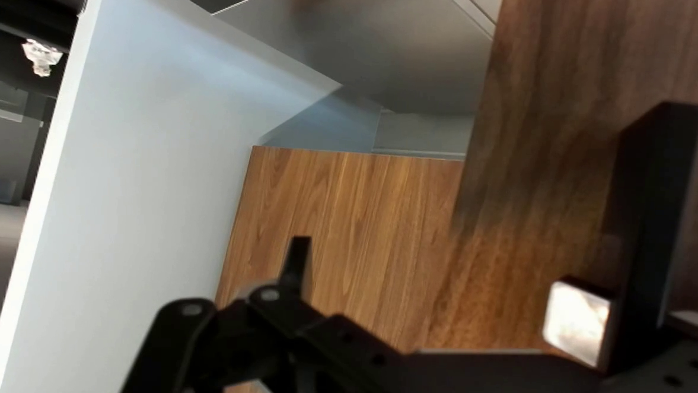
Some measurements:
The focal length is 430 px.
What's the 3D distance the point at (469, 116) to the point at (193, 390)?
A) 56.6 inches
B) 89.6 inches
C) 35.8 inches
C)

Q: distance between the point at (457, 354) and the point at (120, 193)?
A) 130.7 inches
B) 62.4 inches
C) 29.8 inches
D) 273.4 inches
C)

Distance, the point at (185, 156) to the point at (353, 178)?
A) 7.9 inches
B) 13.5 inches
B)

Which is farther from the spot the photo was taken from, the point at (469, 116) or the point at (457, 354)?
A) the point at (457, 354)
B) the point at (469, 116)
B)

